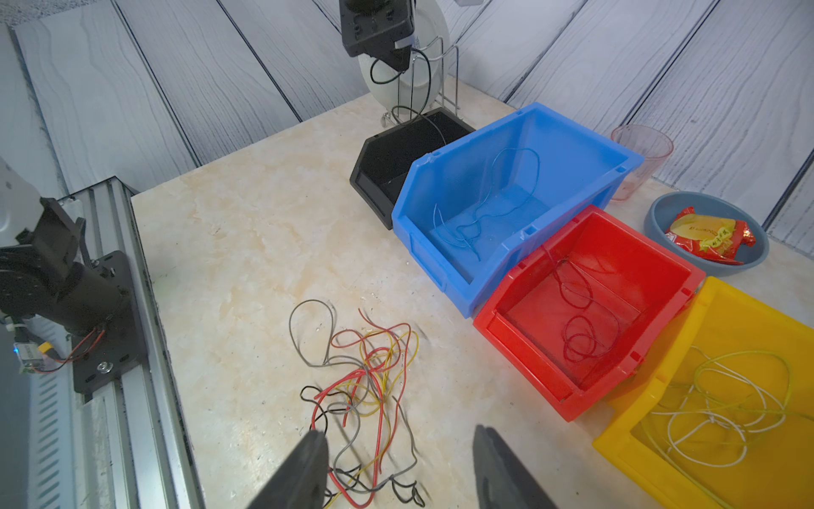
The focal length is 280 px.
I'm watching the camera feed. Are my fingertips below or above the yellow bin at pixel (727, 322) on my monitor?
below
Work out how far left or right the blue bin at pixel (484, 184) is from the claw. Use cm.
11.7 right
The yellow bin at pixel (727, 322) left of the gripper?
no
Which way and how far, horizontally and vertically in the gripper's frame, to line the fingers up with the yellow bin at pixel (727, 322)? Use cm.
29.8 right, 6.7 down
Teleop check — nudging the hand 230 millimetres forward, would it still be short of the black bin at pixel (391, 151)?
yes
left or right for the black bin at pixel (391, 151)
left
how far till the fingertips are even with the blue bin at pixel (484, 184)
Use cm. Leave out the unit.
35.8
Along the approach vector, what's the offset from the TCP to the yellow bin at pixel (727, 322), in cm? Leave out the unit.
15.4
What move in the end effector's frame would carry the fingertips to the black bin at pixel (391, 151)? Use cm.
1.9 left, 4.6 up, 40.6 forward
